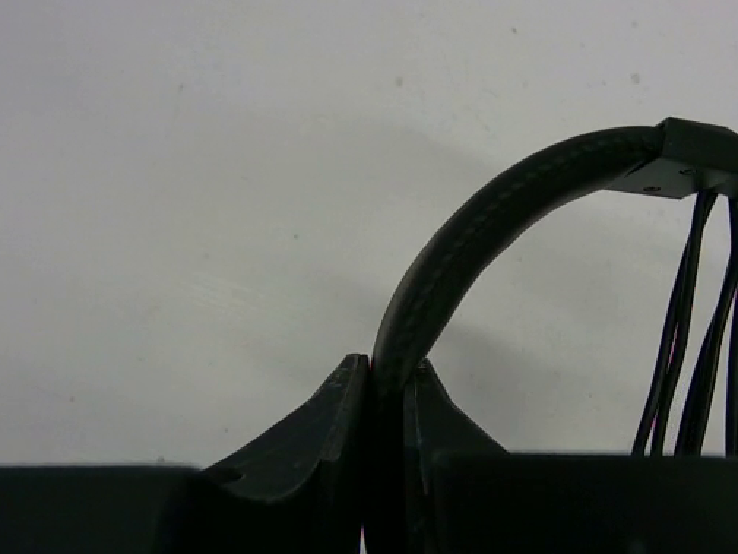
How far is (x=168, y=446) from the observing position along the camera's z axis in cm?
33.3

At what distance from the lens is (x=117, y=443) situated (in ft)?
1.085

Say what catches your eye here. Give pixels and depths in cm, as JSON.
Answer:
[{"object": "padded headband", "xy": [507, 211], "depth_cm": 12.7}]

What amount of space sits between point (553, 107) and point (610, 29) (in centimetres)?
8.4

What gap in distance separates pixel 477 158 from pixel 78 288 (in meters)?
0.266

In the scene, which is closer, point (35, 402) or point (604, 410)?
point (35, 402)

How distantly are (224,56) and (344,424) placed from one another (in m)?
0.353

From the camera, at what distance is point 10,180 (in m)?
0.361

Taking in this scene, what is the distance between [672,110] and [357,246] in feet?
0.857

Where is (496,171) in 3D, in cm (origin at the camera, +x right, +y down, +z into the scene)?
(8.8, -7.2, 39.2)

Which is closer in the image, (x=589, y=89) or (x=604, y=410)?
(x=604, y=410)

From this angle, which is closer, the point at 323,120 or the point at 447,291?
the point at 447,291

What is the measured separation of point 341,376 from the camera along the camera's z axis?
0.127 metres

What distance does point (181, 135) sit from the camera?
377 mm

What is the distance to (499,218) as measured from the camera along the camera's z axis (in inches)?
4.97

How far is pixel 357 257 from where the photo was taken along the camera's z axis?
369mm

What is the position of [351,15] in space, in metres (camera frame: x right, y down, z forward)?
(-0.012, -0.182, 0.408)

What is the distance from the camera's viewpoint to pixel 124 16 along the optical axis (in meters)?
0.392
